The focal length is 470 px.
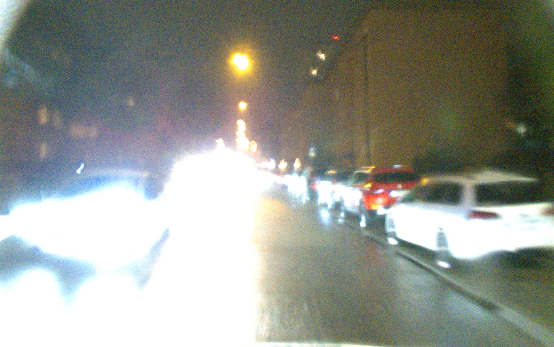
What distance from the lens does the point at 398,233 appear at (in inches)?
382

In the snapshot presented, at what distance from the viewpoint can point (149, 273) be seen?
686 cm

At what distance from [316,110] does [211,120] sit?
33.1 meters

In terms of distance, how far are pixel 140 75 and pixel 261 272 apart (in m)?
20.1

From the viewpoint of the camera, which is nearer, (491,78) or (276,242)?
(276,242)

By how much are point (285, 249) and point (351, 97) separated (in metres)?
45.5

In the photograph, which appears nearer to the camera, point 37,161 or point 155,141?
point 37,161

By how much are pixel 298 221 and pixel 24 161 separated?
101 feet

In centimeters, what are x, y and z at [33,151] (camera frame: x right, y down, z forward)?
(-2044, -152, 3843)

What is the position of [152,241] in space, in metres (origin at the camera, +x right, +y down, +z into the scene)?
(-2.29, 1.20, 8.24)

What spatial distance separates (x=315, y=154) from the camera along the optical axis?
3883cm

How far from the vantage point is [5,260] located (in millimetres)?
7532

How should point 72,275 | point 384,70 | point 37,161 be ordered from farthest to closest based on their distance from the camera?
point 384,70 > point 37,161 > point 72,275

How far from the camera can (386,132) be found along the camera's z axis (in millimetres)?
42279

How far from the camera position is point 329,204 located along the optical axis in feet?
61.3

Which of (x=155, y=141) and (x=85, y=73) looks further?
(x=155, y=141)

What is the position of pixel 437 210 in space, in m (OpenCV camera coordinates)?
(2.60, 0.64, 7.76)

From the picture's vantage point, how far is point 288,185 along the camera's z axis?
39548 mm

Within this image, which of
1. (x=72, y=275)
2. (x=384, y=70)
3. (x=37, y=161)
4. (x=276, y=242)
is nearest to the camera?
(x=72, y=275)

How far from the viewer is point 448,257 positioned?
24.2 feet

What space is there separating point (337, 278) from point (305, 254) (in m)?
1.74

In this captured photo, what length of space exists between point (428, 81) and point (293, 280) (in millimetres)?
39027

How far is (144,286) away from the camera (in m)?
6.22
